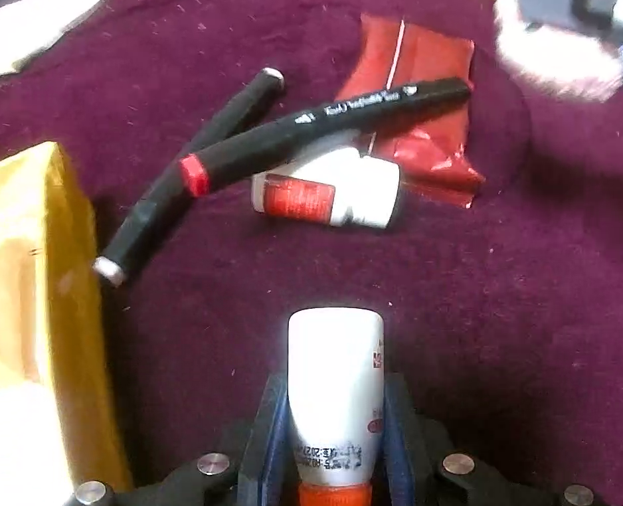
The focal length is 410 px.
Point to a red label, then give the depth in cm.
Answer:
(329,192), 16.2 cm

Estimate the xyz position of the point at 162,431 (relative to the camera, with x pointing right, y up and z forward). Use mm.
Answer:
(-56, -64, 132)

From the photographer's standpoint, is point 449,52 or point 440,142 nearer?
point 440,142

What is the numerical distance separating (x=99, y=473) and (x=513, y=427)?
0.15 meters

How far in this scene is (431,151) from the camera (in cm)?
18.2

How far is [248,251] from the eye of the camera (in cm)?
17.4

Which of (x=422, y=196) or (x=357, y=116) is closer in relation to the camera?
(x=357, y=116)

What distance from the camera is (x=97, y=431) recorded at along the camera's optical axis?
4.41 inches

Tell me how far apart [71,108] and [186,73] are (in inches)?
3.22

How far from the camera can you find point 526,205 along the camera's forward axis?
0.20 m

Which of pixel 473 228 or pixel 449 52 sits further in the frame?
pixel 449 52

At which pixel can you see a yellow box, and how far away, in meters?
[17, 259], 0.150 meters

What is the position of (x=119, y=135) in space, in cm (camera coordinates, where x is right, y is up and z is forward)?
(-11.1, 6.9, 21.1)

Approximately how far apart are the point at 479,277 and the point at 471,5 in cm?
31.8

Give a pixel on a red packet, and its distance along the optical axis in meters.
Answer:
(442, 137), 0.188 meters

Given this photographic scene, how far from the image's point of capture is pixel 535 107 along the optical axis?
0.24 m

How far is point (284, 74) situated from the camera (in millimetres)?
242

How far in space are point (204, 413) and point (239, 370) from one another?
2.1 centimetres

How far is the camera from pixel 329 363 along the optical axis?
0.321ft

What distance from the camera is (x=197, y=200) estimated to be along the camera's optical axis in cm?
18.7
